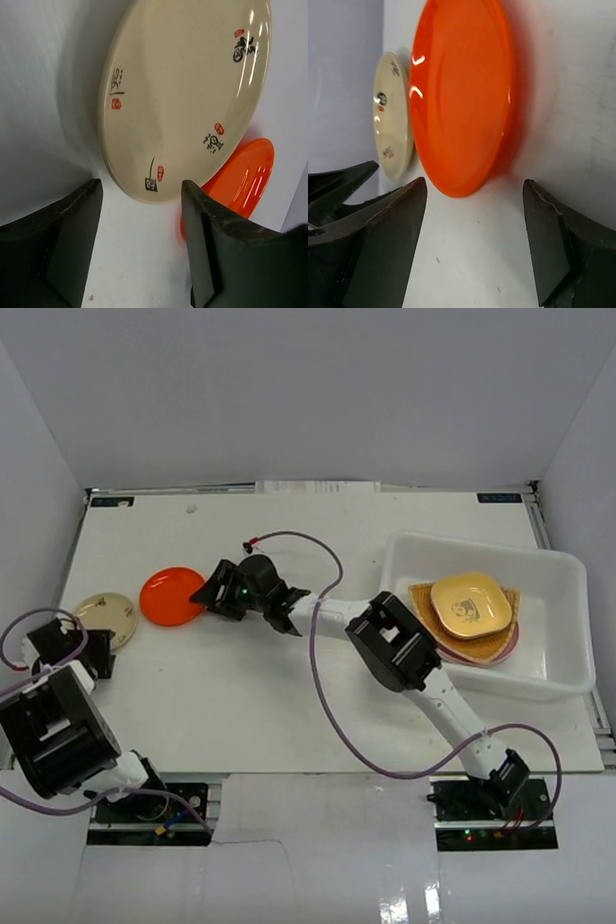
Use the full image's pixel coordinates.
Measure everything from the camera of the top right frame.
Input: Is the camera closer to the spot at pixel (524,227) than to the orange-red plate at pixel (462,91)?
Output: yep
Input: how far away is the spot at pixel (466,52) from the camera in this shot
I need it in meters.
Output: 0.181 meters
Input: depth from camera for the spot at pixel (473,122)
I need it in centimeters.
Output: 18.0 centimeters
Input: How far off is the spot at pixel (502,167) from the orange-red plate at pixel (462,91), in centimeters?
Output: 6.4 centimeters
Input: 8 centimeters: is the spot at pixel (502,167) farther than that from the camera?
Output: yep
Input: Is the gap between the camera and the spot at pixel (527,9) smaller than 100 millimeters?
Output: nope
